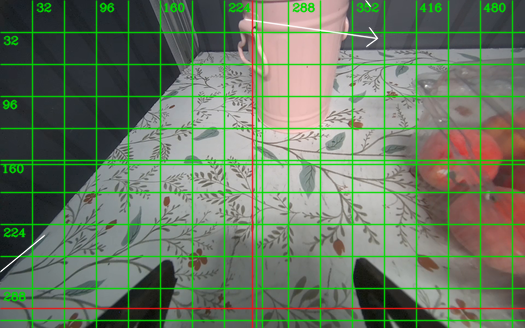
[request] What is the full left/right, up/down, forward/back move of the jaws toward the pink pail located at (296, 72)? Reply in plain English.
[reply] Should be 2.9 centimeters to the right, 8.2 centimeters up and 11.5 centimeters forward.
